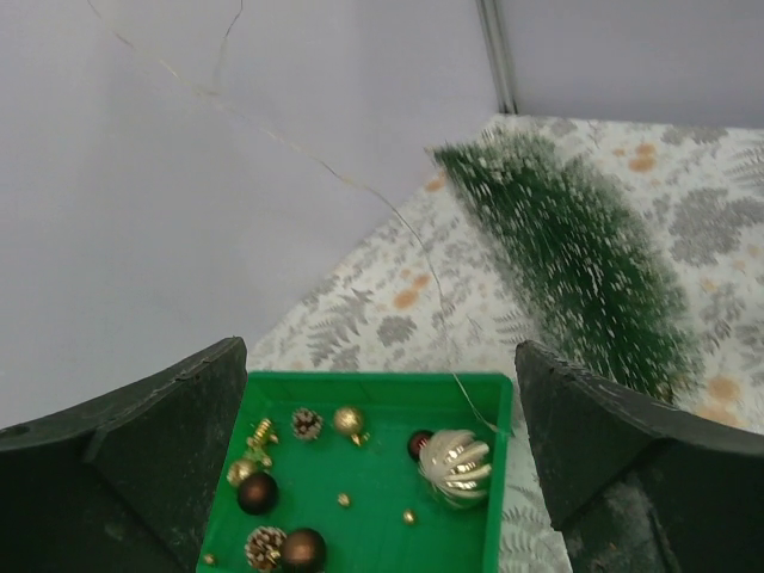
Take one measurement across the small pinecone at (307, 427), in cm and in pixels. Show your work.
Real span ~ 3.6 cm
Endpoints: (307, 410), (307, 439)
Apparent span = 439 - 410 = 29 px
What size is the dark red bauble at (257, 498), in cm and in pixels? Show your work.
Real span ~ 4.7 cm
Endpoints: (257, 472), (257, 515)
Apparent span = 515 - 472 = 43 px
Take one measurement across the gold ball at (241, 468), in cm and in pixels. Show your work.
Real span ~ 3.6 cm
Endpoints: (227, 480), (251, 461)
Apparent span = sqrt((251 - 227)**2 + (480 - 461)**2) = 31 px
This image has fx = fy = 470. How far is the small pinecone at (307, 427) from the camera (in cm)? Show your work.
Distance = focal length * real span / apparent span = 470 * 3.6 / 29 = 58.3 cm
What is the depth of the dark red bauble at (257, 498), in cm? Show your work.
Distance = focal length * real span / apparent span = 470 * 4.7 / 43 = 51.4 cm
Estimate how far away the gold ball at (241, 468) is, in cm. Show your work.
Distance = focal length * real span / apparent span = 470 * 3.6 / 31 = 54.6 cm
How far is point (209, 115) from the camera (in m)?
0.613
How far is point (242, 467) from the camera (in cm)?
57.0
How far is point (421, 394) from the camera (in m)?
0.550
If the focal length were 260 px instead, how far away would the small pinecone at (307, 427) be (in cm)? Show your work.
Distance = focal length * real span / apparent span = 260 * 3.6 / 29 = 32.3 cm
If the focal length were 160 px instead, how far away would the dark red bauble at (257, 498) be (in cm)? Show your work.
Distance = focal length * real span / apparent span = 160 * 4.7 / 43 = 17.5 cm
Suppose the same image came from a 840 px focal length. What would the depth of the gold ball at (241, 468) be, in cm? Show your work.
Distance = focal length * real span / apparent span = 840 * 3.6 / 31 = 97.5 cm
